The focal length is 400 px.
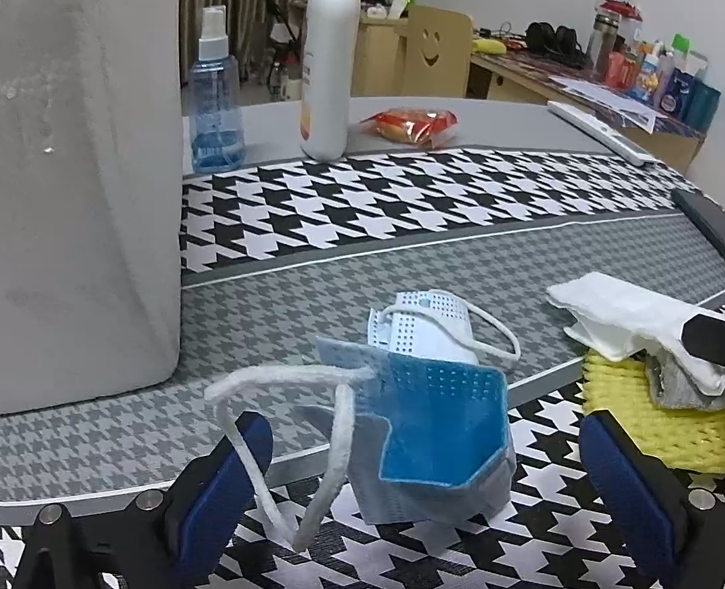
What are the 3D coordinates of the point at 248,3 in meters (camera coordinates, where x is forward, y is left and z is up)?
(2.710, 1.079, 2.458)

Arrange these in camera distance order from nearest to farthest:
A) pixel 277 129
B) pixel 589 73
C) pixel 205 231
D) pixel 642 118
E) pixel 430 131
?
pixel 205 231, pixel 430 131, pixel 277 129, pixel 642 118, pixel 589 73

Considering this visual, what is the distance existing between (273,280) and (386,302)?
0.195 ft

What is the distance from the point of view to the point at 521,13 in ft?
4.279

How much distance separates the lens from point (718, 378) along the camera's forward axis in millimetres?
119

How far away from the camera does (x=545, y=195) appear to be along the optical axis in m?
0.297

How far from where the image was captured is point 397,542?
4.59 inches

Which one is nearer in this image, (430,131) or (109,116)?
(109,116)

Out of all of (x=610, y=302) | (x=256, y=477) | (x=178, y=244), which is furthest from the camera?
(x=178, y=244)

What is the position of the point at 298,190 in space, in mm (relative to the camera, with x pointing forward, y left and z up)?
(273, 45, 72)

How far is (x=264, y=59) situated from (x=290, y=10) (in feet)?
1.632

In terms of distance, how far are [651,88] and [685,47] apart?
0.203 meters

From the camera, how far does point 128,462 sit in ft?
0.422

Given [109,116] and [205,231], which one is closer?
[109,116]

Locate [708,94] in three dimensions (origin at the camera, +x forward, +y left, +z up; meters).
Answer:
(0.693, -0.911, 0.568)

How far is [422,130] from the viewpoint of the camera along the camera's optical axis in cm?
33.0

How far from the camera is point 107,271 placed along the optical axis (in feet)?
0.361

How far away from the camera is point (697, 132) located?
74.6cm

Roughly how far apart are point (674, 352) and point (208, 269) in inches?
9.26

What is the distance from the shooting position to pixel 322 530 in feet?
0.390

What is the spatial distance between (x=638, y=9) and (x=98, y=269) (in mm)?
1489

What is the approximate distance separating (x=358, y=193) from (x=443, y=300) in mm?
132
